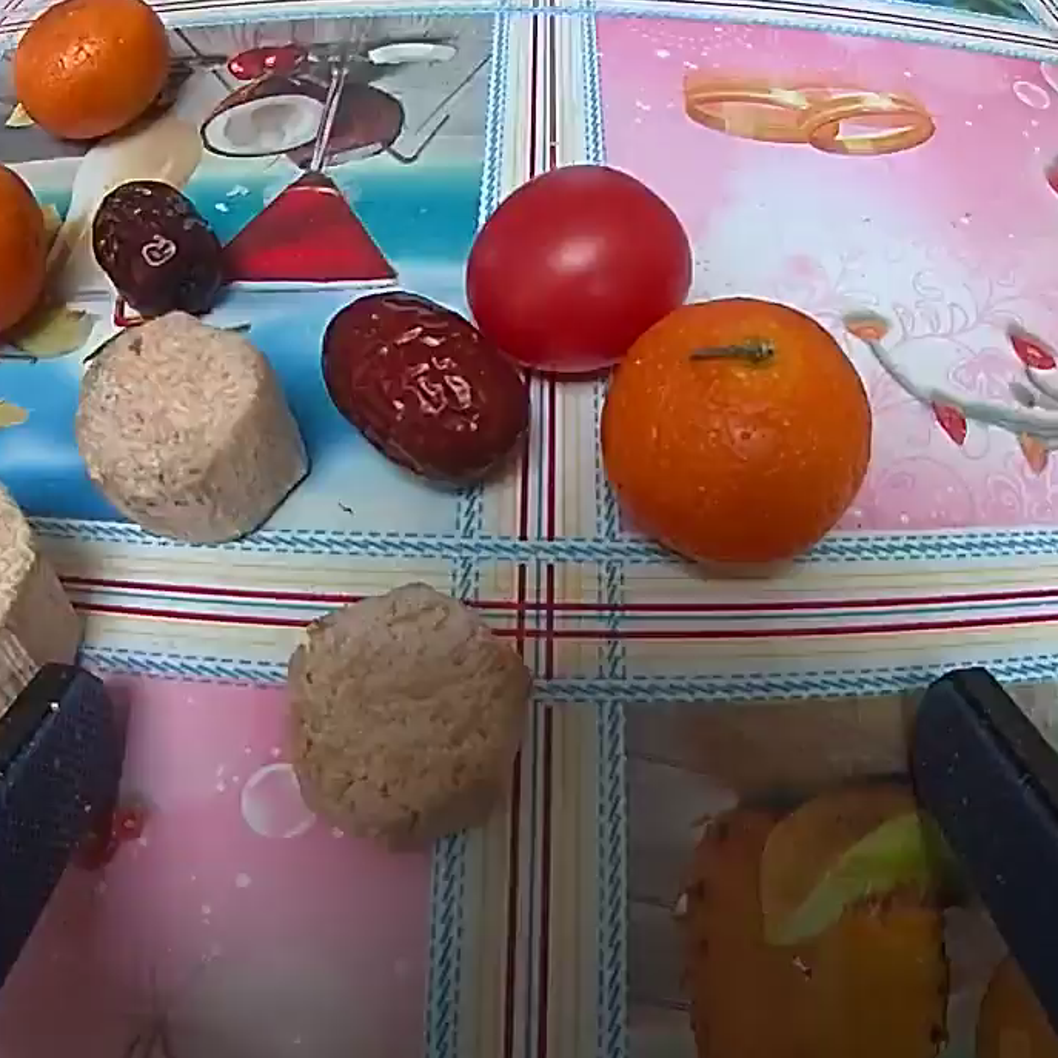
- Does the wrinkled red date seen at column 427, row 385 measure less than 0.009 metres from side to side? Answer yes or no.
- no
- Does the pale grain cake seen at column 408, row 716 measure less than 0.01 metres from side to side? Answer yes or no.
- no
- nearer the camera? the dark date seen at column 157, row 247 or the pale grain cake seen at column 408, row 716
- That's the pale grain cake.
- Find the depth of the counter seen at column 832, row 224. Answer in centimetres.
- The depth is 16.4 centimetres.
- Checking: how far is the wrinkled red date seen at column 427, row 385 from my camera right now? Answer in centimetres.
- I'd say 12.4 centimetres.
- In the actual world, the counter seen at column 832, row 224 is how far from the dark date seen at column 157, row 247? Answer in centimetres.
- It's about 11.7 centimetres.
